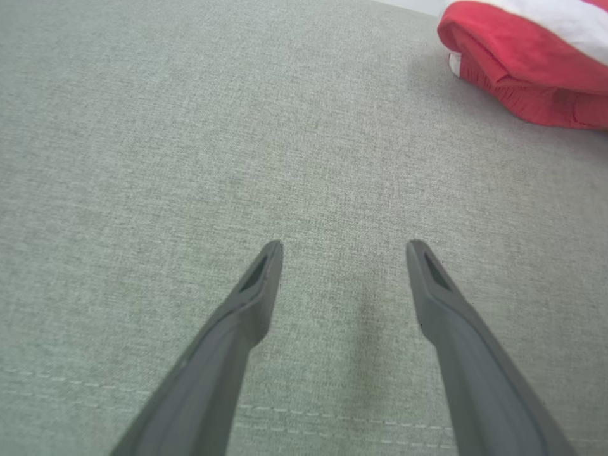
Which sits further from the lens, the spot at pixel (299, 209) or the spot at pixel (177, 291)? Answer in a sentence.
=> In terms of distance to the camera, between the spot at pixel (177, 291) and the spot at pixel (299, 209) the larger belongs to the spot at pixel (299, 209).
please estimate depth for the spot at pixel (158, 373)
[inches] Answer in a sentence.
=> The estimated depth of the spot at pixel (158, 373) from the camera is 4.5 in.
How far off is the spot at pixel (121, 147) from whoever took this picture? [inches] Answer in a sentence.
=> Along the camera's viewing axis, the spot at pixel (121, 147) is 6.4 in out.
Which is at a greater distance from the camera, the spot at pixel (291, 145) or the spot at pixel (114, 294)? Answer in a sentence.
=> Between the spot at pixel (291, 145) and the spot at pixel (114, 294), the object deeper in the scene is the spot at pixel (291, 145).
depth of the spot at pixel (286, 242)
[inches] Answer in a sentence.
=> The spot at pixel (286, 242) has a depth from the camera of 5.6 in.
